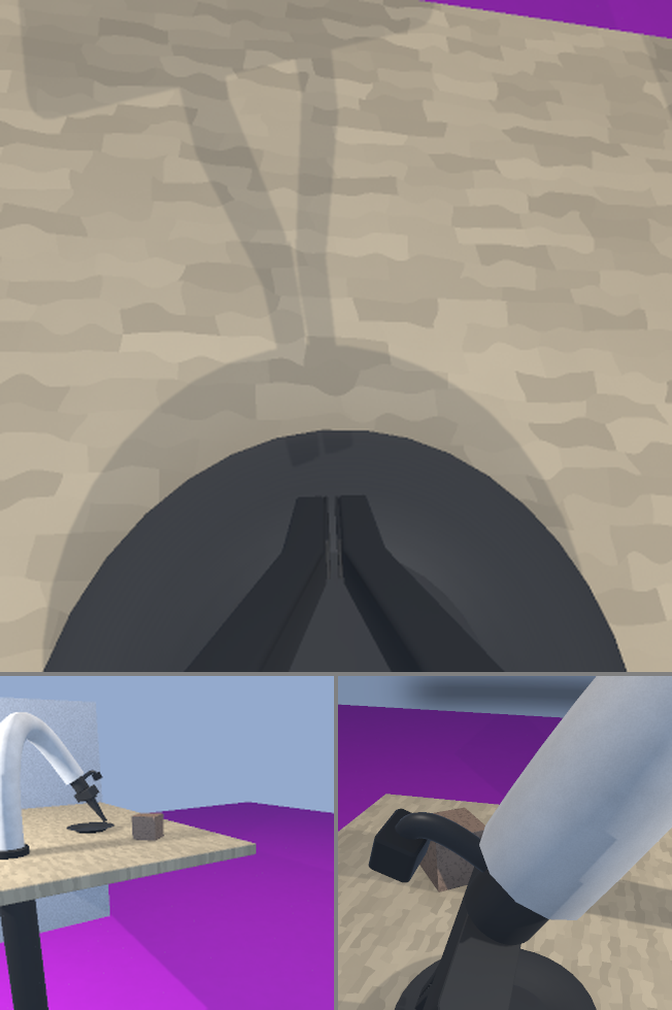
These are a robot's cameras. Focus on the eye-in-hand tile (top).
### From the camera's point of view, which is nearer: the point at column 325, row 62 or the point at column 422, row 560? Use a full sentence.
Between the point at column 325, row 62 and the point at column 422, row 560, the lens is nearest to the point at column 422, row 560.

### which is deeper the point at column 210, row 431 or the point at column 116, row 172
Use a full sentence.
Comparing how far the point at column 210, row 431 and the point at column 116, row 172 are from the camera, the farther is the point at column 116, row 172.

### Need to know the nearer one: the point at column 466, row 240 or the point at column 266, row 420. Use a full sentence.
Looking at the point at column 466, row 240 and the point at column 266, row 420, the camera sits closer to the point at column 266, row 420.

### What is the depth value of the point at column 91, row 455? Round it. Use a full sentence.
Along the camera's viewing axis, the point at column 91, row 455 is 15 cm out.

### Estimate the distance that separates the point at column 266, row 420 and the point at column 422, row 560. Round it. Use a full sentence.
The point at column 266, row 420 and the point at column 422, row 560 sit about 6 cm from each other.

